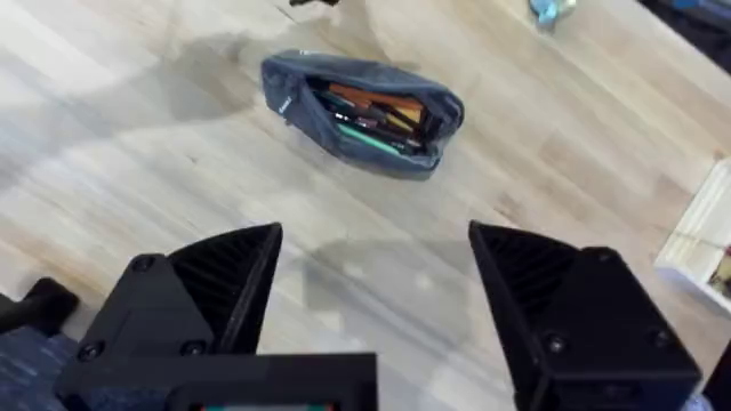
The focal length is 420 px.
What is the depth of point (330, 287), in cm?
50.6
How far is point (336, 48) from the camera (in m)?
0.523
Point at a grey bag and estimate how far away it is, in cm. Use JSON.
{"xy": [290, 69], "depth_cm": 43.0}
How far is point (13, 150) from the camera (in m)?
0.469
